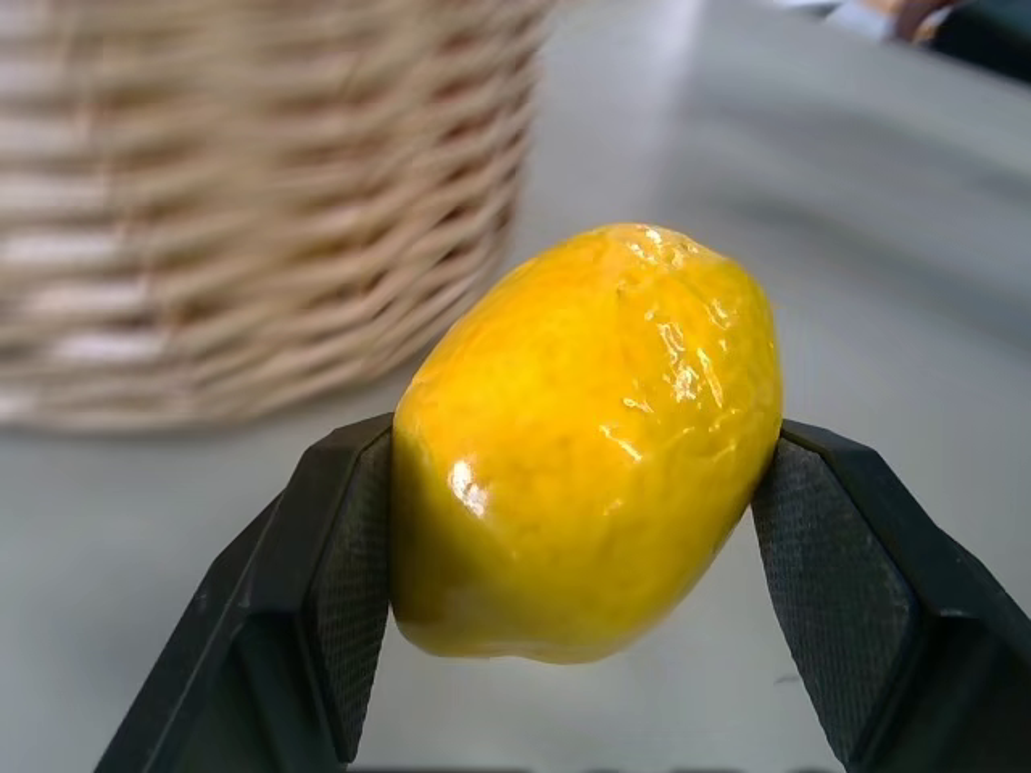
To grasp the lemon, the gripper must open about 50 mm.
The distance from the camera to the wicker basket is 112 mm.
